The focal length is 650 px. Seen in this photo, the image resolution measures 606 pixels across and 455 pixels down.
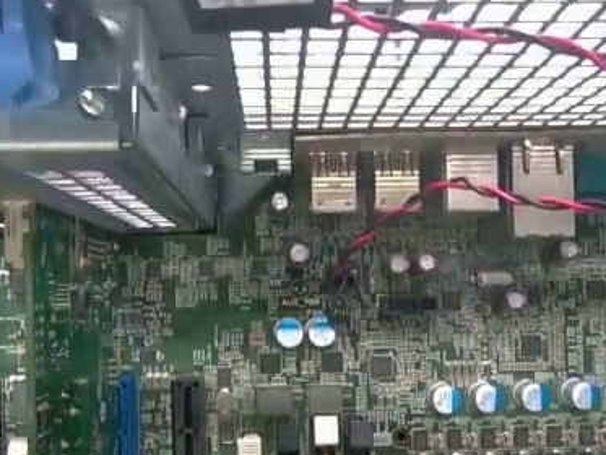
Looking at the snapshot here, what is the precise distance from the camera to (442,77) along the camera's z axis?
12.4 cm

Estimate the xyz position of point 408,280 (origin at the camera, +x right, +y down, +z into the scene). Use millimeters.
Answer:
(32, 16, 193)

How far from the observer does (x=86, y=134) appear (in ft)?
0.28

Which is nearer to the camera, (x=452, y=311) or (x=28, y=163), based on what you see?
(x=28, y=163)

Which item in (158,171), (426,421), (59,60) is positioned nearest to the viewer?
(59,60)

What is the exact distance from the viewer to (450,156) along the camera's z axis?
0.561 ft

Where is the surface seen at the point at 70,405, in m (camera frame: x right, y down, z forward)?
(-0.051, 0.039, 0.137)

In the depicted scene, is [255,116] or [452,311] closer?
[255,116]

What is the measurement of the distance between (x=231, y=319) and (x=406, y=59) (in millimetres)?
104

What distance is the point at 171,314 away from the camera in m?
0.19

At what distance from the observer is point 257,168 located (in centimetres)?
17.2

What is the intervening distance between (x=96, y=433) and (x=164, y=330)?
4.2 cm

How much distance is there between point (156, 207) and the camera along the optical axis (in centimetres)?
14.2

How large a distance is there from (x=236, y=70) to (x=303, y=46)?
0.02 metres

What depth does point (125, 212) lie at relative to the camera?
5.84 inches

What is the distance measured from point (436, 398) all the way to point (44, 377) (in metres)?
0.11

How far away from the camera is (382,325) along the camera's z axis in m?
0.19

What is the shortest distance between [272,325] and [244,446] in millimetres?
38

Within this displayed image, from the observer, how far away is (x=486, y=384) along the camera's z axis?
18.5 centimetres

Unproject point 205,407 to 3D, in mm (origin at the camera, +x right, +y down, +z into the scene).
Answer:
(-29, 53, 185)

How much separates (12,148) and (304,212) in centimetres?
11.3

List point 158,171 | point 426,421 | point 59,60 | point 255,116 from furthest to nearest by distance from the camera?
point 426,421, point 255,116, point 158,171, point 59,60

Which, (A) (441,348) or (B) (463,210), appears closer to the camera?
(B) (463,210)
